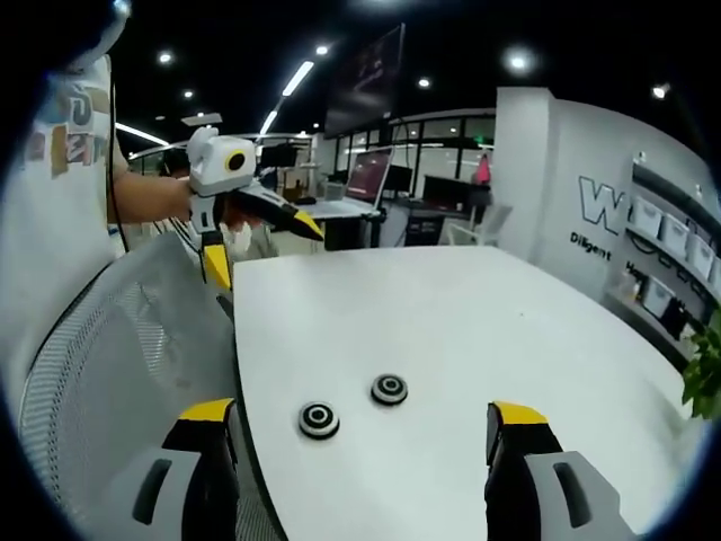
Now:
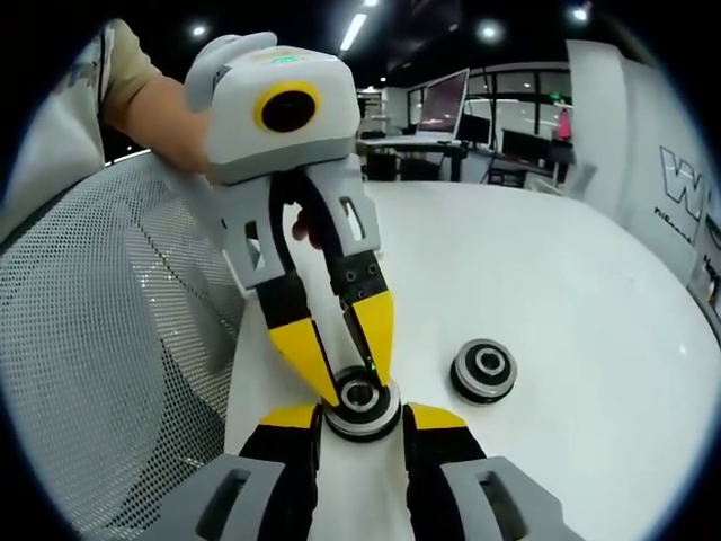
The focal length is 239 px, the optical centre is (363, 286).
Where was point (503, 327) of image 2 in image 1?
[401, 365]
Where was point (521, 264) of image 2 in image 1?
[418, 321]
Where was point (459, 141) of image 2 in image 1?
[379, 210]
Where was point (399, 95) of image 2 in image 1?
[329, 142]
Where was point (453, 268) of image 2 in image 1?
[369, 330]
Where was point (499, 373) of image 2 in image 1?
[397, 390]
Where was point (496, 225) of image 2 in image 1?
[403, 290]
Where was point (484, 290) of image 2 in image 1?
[390, 343]
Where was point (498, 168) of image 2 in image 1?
[417, 217]
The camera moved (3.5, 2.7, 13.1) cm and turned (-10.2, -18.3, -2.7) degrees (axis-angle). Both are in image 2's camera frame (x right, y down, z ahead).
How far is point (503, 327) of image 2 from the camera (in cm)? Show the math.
Same point in image 1: (401, 365)
Lens distortion: too large to triangulate
Estimated depth: about 17.0 cm
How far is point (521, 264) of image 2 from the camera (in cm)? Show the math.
Same point in image 1: (418, 321)
Lens distortion: too large to triangulate
Estimated depth: about 24.6 cm
